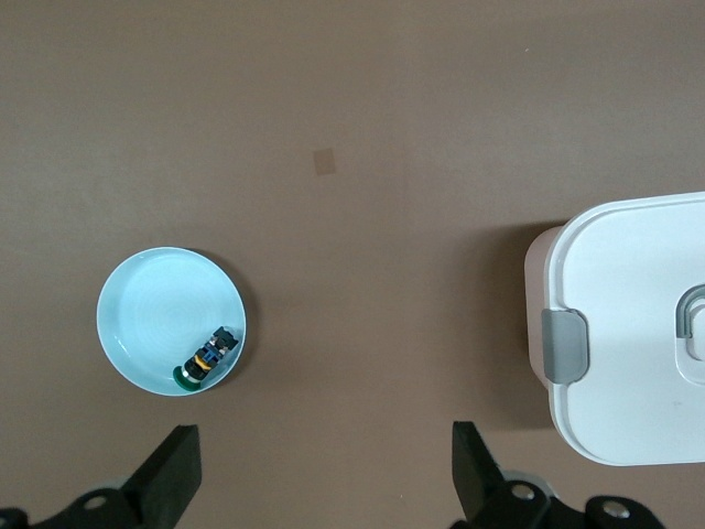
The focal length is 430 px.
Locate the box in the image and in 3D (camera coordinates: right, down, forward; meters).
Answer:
(628,331), at (0.235, 0.053, 0.365)

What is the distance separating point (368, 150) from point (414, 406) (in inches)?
12.66

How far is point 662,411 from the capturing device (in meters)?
0.372

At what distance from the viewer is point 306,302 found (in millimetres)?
530

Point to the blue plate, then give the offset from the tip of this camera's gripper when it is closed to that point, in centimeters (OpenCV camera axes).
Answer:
(143, 320), offset (-25.9, 0.2, 37.4)

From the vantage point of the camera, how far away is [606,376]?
1.214ft

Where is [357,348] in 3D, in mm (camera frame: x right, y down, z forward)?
(2, 99, 535)

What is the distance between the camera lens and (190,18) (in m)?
0.497

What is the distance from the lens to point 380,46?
49.2 centimetres

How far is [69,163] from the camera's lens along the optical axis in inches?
20.59

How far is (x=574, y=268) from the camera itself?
1.189 ft

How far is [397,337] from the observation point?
20.90 inches

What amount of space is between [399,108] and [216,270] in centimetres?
29.3

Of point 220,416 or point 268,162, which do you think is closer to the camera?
point 268,162

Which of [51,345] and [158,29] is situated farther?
[51,345]

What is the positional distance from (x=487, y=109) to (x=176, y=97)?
0.368 meters

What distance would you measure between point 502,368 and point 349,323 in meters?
0.199

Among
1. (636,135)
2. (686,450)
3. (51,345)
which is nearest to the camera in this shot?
(686,450)

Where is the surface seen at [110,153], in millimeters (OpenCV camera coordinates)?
(-301, -142, 519)
